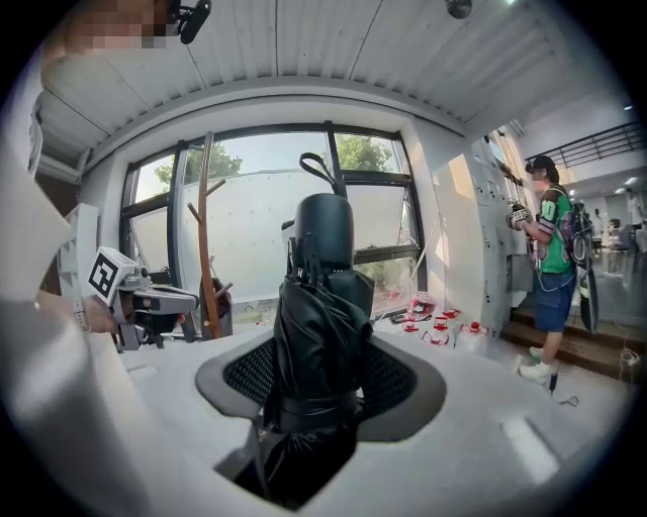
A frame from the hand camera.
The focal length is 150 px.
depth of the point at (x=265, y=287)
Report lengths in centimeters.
136.4
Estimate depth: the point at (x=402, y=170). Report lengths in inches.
61.7
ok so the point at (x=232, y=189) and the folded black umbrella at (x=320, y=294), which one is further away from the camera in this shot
point at (x=232, y=189)
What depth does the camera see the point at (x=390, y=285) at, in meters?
1.706
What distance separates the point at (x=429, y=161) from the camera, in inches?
48.9
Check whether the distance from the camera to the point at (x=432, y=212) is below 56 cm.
No
